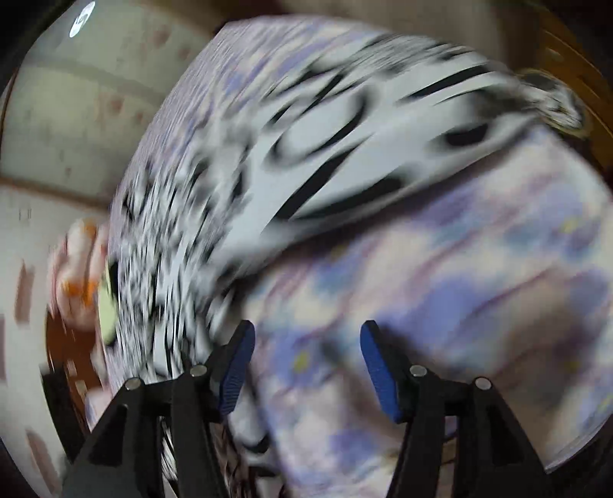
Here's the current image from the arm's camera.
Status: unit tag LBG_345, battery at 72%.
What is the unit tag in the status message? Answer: LBG_345
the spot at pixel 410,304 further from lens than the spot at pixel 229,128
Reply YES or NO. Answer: NO
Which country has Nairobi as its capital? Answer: Kenya
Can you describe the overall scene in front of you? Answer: Your open gripper is over a surface covered in flowery fabric, with a black-and-white patterned cloth lying across it. A pale wall and a soft pink item are visible off to the left. The picture is somewhat blurry and distorted by a wide-angle lens.
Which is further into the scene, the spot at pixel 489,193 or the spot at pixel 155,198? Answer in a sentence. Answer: The spot at pixel 155,198 is further.
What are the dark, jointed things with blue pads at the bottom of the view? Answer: They are the two fingers of your own gripper.
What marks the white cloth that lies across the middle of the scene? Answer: It has bold black streaks and curved shapes on it.
